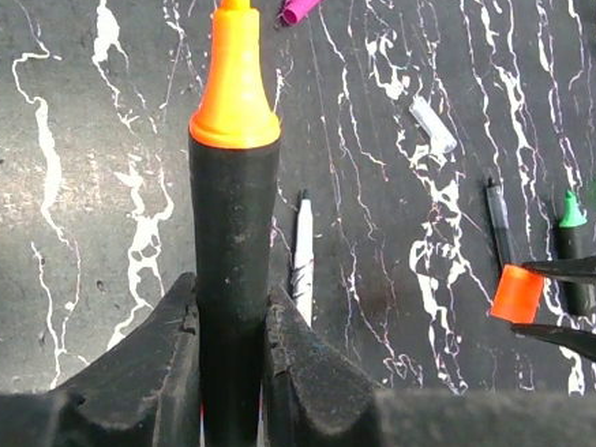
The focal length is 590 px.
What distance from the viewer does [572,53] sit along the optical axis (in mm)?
524

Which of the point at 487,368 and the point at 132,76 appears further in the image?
the point at 487,368

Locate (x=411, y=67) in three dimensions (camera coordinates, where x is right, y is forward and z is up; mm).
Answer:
(74, 397, 103)

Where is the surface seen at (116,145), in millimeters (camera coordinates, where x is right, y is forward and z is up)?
(-85, 269, 37)

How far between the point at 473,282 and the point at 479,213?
4.9 cm

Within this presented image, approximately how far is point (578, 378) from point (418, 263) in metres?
0.203

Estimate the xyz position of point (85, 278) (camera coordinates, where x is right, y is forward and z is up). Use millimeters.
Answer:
(-95, 255, -25)

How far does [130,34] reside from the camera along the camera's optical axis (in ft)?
0.908

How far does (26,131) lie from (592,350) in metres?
0.287

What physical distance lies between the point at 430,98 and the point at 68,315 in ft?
0.902

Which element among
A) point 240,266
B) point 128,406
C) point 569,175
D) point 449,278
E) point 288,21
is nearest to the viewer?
point 128,406

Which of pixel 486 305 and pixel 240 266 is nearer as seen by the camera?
pixel 240 266

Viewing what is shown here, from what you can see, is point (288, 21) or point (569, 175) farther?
point (569, 175)

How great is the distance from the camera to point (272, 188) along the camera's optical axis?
107 millimetres

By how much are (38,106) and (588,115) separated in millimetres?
463

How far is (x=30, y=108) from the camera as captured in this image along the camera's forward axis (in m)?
0.246

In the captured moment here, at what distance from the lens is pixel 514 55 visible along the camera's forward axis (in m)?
0.472

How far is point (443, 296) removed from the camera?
0.399 meters

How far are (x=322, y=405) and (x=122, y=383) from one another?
0.028 meters

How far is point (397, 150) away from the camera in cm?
38.3

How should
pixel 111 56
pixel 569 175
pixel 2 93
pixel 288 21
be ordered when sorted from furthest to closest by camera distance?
pixel 569 175 → pixel 288 21 → pixel 111 56 → pixel 2 93

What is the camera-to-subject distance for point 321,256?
33.8 centimetres

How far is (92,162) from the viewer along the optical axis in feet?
0.855
